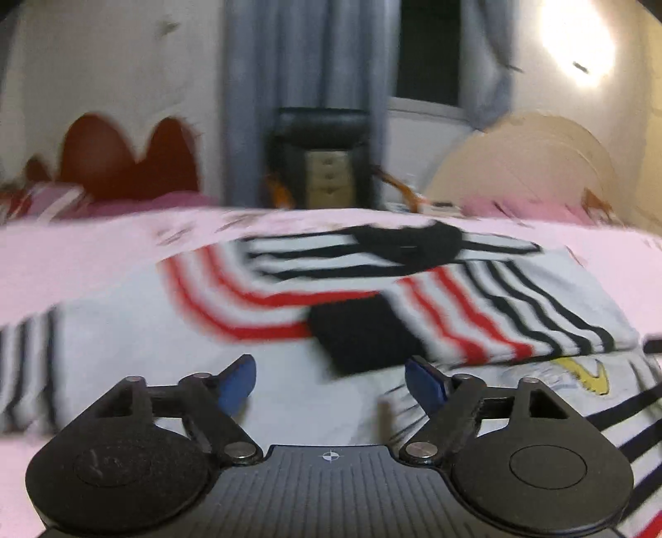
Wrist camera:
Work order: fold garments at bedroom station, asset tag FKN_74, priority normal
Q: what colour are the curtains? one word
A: Blue
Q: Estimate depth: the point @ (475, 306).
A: 9.8 inches
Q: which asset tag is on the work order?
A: FKN_74
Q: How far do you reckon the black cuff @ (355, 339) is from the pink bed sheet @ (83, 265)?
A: 13.0 inches
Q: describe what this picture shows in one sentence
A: A two-fingered gripper faces a striped long-sleeved top laid out on a bed in a bedroom, with a chair and curtains behind.
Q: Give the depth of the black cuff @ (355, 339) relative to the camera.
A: 8.4 inches
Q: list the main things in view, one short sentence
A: A striped long-sleeved garment on a bed, two headboards, a dark chair, curtains, a window, a wall light and the gripper.
